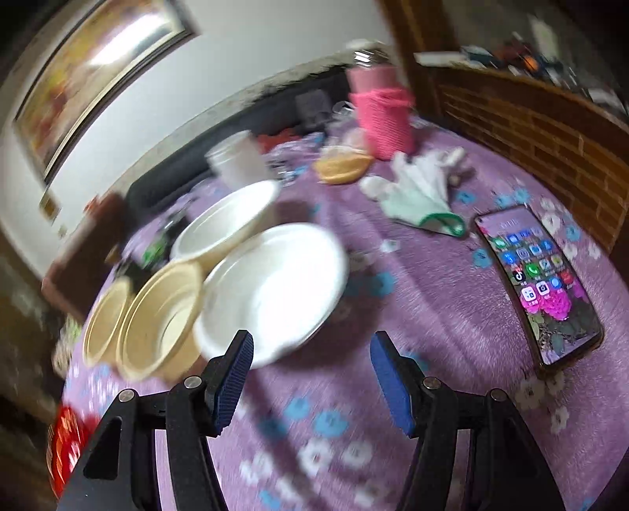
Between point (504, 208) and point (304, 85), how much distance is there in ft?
4.56

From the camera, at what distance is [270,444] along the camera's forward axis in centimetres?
13.9

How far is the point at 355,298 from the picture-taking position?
0.20 m

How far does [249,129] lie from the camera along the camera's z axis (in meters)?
1.18

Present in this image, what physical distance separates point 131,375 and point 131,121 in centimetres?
186.1

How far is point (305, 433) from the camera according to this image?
13.9 cm

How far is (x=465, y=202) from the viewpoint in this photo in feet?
0.70

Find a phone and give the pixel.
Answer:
(539, 283)

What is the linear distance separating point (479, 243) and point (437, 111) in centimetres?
131.5

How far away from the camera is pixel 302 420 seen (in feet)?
0.48

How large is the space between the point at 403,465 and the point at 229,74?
1.78m

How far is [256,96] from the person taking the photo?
1.22m

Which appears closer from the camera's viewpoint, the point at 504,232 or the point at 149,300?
the point at 504,232

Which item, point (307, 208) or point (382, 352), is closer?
point (382, 352)

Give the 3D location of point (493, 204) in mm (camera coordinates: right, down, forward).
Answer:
(195, -70, 195)

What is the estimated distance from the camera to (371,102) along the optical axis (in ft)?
0.85

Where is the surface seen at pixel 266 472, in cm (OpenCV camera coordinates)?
(-3.1, 14.1, 12.4)

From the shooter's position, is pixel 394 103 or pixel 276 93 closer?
pixel 394 103
